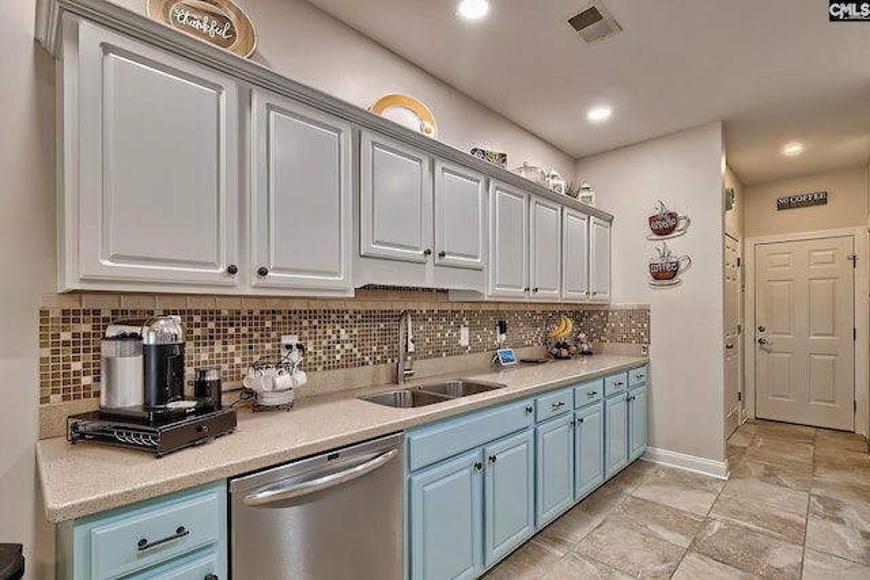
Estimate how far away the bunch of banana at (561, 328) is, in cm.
376.6
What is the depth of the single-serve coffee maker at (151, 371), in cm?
134.4
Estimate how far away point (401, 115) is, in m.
2.451
